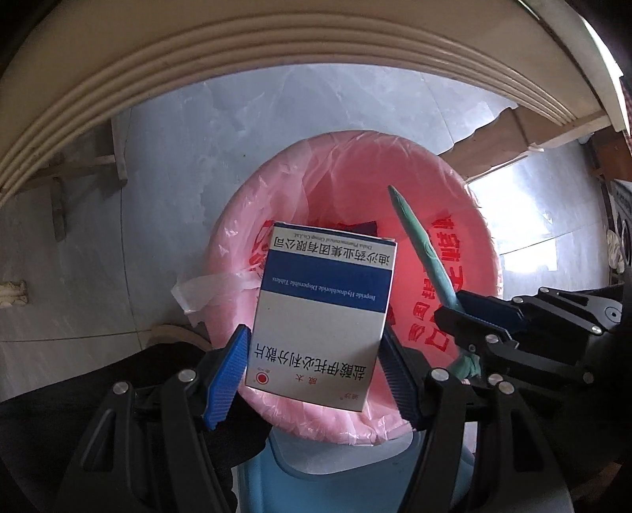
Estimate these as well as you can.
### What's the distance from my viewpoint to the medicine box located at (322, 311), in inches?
From the viewpoint of this photo, the medicine box located at (322, 311) is 4.2 inches away.

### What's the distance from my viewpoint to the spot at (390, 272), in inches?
From the viewpoint of this photo, the spot at (390, 272) is 4.1 inches away.

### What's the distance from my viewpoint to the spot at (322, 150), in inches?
From the viewpoint of this photo, the spot at (322, 150) is 6.4 inches away.

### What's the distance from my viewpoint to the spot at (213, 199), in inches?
From the viewpoint of this photo, the spot at (213, 199) is 16.0 inches away.

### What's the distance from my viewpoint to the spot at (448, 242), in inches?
From the viewpoint of this photo, the spot at (448, 242) is 9.1 inches away.

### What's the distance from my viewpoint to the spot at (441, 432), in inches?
From the viewpoint of this photo, the spot at (441, 432) is 1.8 inches away.

